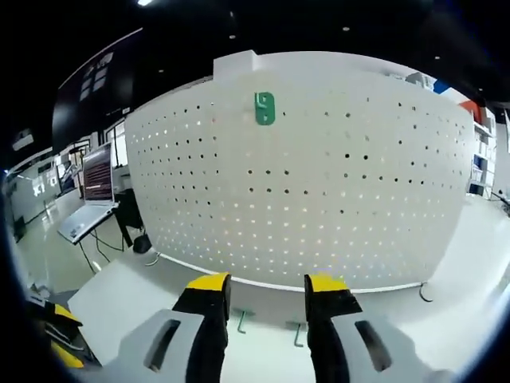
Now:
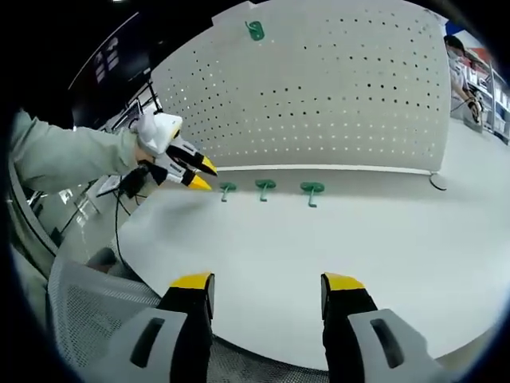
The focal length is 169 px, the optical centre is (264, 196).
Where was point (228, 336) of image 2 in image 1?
out of view
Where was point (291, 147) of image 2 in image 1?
[277, 270]
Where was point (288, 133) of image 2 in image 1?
[276, 257]
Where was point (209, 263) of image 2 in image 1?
out of view
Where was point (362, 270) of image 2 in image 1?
out of view
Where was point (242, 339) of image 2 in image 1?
out of view
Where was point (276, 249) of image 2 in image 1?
out of view
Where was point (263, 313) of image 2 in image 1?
out of view
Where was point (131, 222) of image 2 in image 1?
[89, 293]
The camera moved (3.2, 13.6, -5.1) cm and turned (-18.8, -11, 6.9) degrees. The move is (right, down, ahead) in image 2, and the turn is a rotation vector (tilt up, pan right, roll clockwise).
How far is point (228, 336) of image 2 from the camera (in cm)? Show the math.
Same point in image 1: out of view, so can't triangulate
Depth by eye ≈ 14.3 cm
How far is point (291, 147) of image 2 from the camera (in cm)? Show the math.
Same point in image 1: (277, 270)
Lens distortion: too large to triangulate
Depth by eye ≈ 35.0 cm
